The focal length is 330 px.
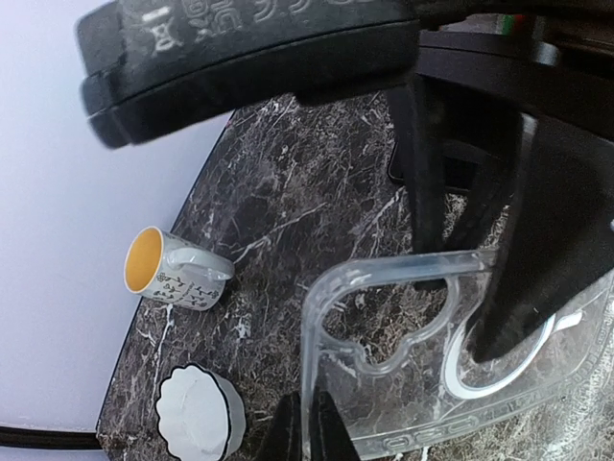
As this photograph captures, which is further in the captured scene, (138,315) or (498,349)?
(138,315)

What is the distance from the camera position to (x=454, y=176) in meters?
0.321

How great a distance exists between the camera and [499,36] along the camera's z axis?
5.5cm

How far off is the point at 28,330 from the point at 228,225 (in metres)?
0.402

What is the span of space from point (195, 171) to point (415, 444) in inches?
22.62

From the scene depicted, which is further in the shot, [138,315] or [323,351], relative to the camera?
[138,315]

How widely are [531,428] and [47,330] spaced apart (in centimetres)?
67.9

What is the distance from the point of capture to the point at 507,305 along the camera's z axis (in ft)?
0.223

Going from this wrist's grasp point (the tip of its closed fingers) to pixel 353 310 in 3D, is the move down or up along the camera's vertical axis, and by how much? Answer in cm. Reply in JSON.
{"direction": "down", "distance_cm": 2.9}

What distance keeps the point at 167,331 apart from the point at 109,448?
29.9 cm

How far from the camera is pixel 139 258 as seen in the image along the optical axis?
0.402 metres

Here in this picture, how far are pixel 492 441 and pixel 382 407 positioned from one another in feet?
0.709

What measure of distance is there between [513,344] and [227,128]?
59.1cm

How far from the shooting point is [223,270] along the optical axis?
378 millimetres

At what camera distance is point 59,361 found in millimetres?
459

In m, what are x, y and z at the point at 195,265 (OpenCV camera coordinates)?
(-0.116, 0.037, 0.356)

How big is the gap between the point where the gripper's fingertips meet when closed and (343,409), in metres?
0.020

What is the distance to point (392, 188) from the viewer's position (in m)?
0.366

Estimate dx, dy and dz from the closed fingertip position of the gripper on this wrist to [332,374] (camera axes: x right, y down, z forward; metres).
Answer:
(0.008, -0.008, 0.007)

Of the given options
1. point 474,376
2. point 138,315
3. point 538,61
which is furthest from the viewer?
point 138,315

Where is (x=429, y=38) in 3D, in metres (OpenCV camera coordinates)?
(0.038, -0.056, 0.079)

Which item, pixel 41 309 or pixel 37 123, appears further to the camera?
pixel 41 309

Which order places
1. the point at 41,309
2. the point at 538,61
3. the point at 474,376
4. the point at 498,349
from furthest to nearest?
the point at 41,309 → the point at 474,376 → the point at 498,349 → the point at 538,61

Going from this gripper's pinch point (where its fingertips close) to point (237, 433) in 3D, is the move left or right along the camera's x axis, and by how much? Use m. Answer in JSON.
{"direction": "left", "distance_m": 0.073}

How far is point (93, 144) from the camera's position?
0.439 meters

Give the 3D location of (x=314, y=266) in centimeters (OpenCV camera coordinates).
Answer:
(1.8, 4.0, 38.4)

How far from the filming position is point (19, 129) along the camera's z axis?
0.341m
